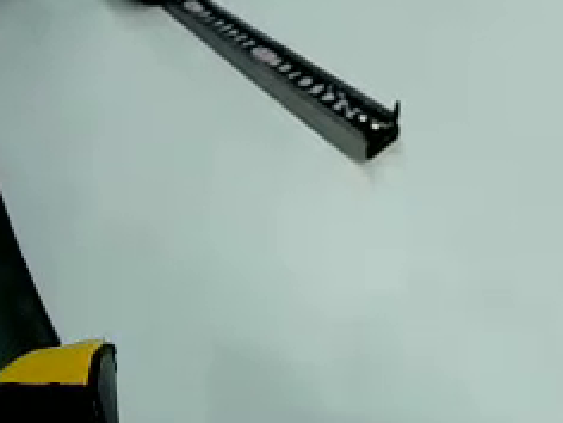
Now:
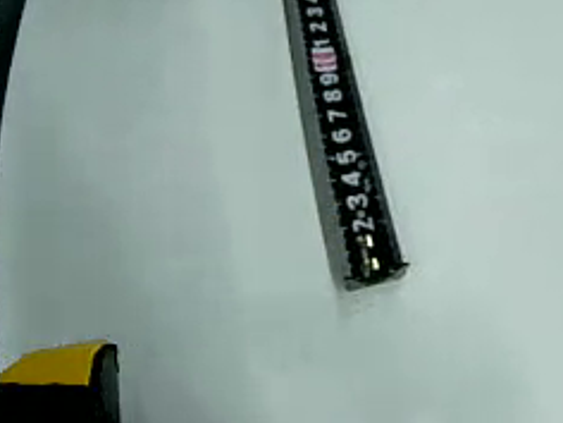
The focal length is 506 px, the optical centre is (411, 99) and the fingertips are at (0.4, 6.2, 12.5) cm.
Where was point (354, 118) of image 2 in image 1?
[308, 69]
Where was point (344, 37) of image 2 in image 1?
[271, 38]
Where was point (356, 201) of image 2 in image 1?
[340, 105]
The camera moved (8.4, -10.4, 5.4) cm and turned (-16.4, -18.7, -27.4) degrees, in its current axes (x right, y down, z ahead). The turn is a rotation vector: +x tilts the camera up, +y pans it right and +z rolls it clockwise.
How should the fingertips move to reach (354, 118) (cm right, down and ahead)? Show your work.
In image 1: (308, 69)
Lens distortion: small
Corrected for the turn = (308, 69) rotated by (16.4, 18.7, 27.4) degrees = (532, -85)
Shift in y = -85 − 118 = -203 px
Pixels from centre = -85 − 99 = -184 px
Depth = (focal length × move down − pixels from centre × move ahead) / shift = (506 × (-10.4) − (-184) × 5.4) / (-203) = (-5262.4 − (-993.6)) / (-203) = -4268.8 / (-203) = 21.0 cm
Right of the camera = (x − centre x) × depth / focal length = (354 − 411) × 21.0 / 506 = -2.4 cm
Down from the camera = (y − centre y) × depth / focal length = (118 − 99) × 21.0 / 506 = 0.8 cm
Offset = (right, down, depth) − fingertips = (-2.4, 0.8, 21.0) − (0.4, 6.2, 12.5) = (-2.8, -5.4, 8.5) cm
Between the fingers? no
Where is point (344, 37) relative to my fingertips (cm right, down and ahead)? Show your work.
In image 1: (271, 38)
Lens distortion: small
Corrected for the turn = (271, 38) rotated by (16.4, 18.7, 27.4) degrees = (512, -134)
Shift in y = -134 − 37 = -171 px
Pixels from centre = -134 − 99 = -233 px
Depth = (focal length × move down − pixels from centre × move ahead) / shift = (506 × (-10.4) − (-233) × 5.4) / (-171) = (-5262.4 − (-1258.2)) / (-171) = -4004.2 / (-171) = 23.4 cm
Right of the camera = (x − centre x) × depth / focal length = (344 − 411) × 23.4 / 506 = -3.1 cm
Down from the camera = (y − centre y) × depth / focal length = (37 − 99) × 23.4 / 506 = -2.9 cm
Offset = (right, down, depth) − fingertips = (-3.1, -2.9, 23.4) − (0.4, 6.2, 12.5) = (-3.5, -9.1, 10.9) cm
Between the fingers? no
